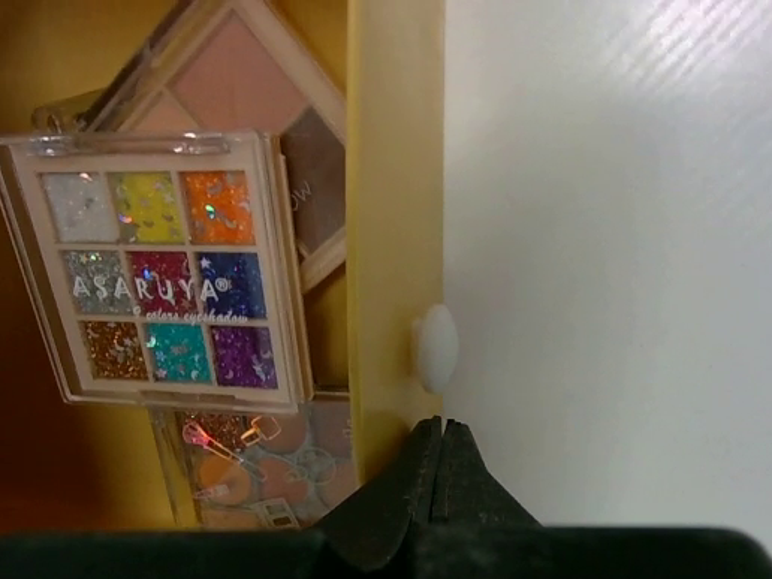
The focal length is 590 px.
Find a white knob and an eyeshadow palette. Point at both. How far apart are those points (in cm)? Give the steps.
White knob: pixel (434, 329), depth ≈ 15.1 cm
Eyeshadow palette: pixel (156, 247), depth ≈ 15.7 cm
Difference in the image plane ≈ 7.9 cm
Depth difference = 15.7 - 15.1 = 0.6 cm
Distance = sqrt(difference in the image plane^2 + depth difference^2) = sqrt(7.9^2 + 0.6^2) = 7.9 cm
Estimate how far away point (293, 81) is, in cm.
15.1
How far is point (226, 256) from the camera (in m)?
0.154
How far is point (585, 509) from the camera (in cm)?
19.0
